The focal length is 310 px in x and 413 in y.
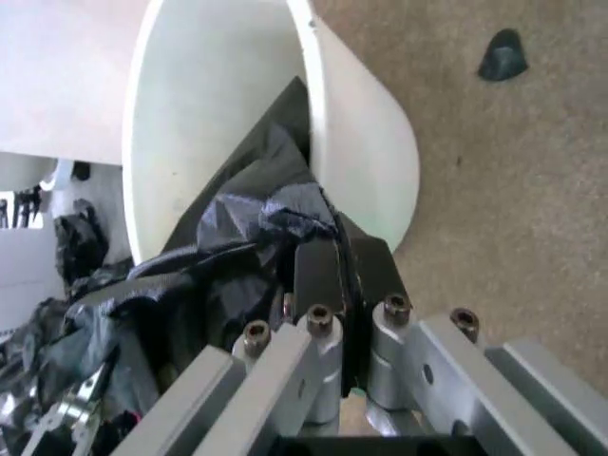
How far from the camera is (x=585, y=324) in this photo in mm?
305

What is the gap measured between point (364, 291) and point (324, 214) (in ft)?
0.128

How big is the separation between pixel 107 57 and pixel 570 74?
70.5cm

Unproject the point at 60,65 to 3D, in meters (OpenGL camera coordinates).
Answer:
(-0.437, 0.225, -0.557)

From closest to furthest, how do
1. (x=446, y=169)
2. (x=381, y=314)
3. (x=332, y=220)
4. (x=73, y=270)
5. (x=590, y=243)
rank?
1. (x=381, y=314)
2. (x=332, y=220)
3. (x=590, y=243)
4. (x=446, y=169)
5. (x=73, y=270)

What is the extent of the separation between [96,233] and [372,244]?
1.135m

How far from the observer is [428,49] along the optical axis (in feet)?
1.266

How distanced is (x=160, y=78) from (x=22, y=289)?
1.161 metres

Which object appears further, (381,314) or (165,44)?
(165,44)

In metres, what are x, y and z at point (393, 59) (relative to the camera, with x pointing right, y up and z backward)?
(0.124, 0.172, -0.413)

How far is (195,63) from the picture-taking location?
0.333 meters

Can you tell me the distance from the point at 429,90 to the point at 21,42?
0.638 meters

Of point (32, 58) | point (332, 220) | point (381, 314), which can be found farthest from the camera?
point (32, 58)

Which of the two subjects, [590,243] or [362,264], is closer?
[362,264]

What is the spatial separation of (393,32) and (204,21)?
247 millimetres

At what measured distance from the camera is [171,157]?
354 mm

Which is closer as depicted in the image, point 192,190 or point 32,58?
point 192,190

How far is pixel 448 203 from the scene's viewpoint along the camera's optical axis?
0.379m

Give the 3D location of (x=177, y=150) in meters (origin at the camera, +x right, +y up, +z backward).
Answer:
(-0.144, 0.069, -0.358)

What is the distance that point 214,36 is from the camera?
0.322m

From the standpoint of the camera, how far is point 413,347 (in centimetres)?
8.2

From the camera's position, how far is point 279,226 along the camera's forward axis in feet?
0.454

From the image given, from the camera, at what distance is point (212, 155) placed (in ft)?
1.264
